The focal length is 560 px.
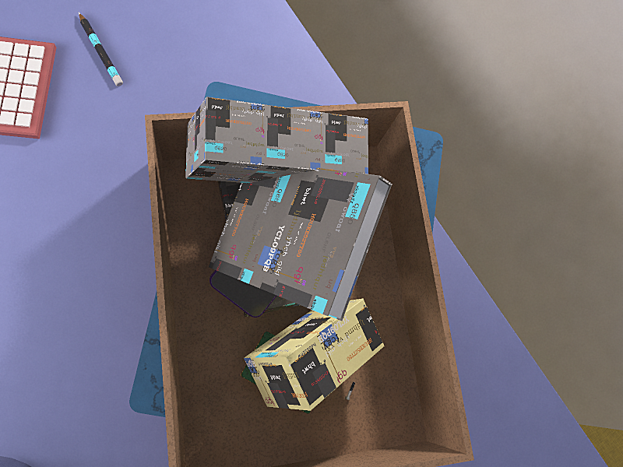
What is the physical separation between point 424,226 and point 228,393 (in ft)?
0.985

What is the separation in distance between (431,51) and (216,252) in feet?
2.162

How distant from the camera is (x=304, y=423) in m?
0.665

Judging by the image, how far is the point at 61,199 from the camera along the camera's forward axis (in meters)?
0.689

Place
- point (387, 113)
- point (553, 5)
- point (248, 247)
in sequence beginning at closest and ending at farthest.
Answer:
point (248, 247), point (387, 113), point (553, 5)

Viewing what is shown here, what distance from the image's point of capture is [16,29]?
73.4 centimetres

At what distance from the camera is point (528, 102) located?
90.7 cm

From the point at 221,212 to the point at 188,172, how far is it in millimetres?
137

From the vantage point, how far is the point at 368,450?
668 mm

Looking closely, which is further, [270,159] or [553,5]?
[553,5]

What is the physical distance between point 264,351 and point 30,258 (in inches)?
12.14

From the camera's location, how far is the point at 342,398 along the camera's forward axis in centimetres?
67.8

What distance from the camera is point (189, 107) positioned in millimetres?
744

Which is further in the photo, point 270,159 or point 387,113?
point 387,113

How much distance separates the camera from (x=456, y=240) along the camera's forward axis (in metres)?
1.355

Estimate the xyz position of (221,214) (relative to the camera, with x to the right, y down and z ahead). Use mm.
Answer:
(-114, -24, 711)

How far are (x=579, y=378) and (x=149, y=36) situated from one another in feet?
3.559

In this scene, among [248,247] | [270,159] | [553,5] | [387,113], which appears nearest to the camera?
[270,159]

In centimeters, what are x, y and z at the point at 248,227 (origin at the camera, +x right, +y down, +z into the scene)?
(-6.6, -0.6, 59.2)

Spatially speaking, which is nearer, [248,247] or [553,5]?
[248,247]

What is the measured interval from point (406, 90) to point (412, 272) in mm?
636

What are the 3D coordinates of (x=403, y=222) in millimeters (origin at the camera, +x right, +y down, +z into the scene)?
(114, -13, 690)

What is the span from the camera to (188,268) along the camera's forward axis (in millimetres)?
688
